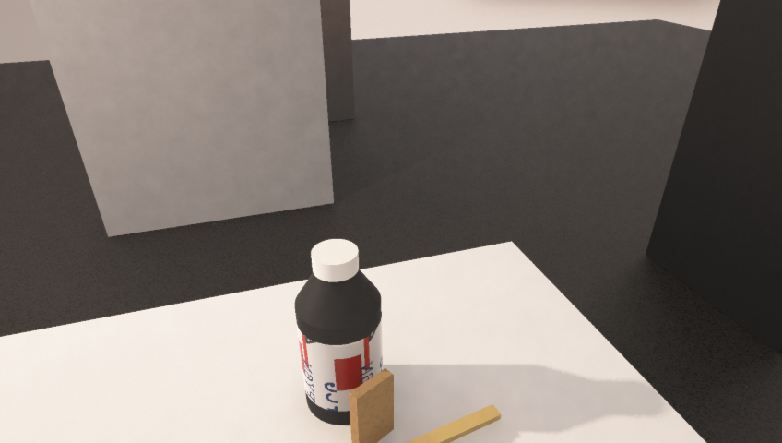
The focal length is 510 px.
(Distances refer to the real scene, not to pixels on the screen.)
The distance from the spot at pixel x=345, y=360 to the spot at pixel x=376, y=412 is 41 mm.
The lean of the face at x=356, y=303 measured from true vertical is 32 degrees.
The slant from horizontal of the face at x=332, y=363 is 90 degrees.
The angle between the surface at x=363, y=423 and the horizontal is 90 degrees.
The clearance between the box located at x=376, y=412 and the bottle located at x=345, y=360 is 12 mm.
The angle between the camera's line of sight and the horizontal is 30 degrees.
